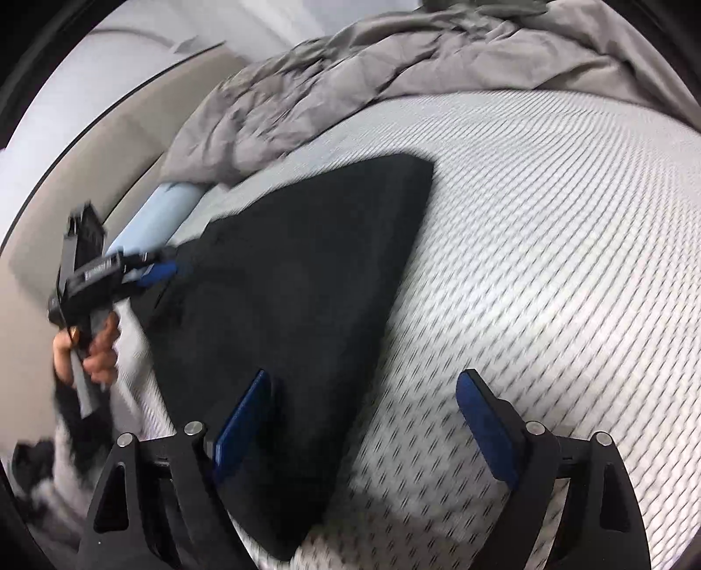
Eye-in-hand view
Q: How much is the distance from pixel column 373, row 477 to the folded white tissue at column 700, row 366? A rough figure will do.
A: There isn't a folded white tissue in this view.
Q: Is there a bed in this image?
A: Yes.
